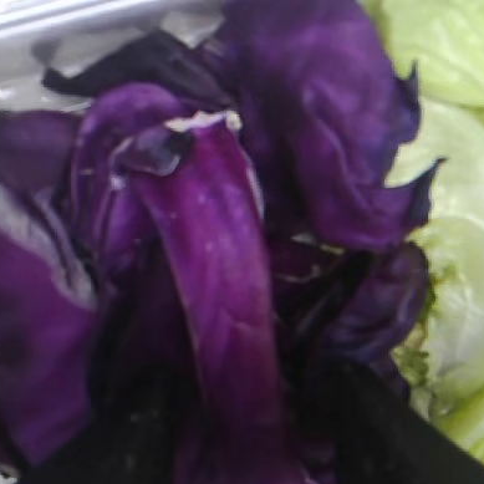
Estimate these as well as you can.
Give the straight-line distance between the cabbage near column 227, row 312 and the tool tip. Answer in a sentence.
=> From the end effector fingertips to the cabbage near column 227, row 312 it is 2.5 cm.
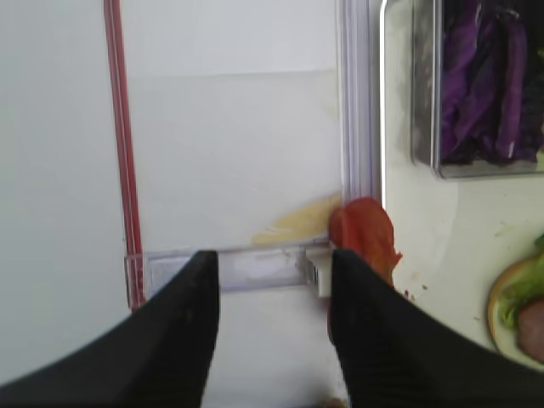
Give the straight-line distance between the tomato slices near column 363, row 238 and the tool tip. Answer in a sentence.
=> From the end effector fingertips to the tomato slices near column 363, row 238 it is 17.5 cm.
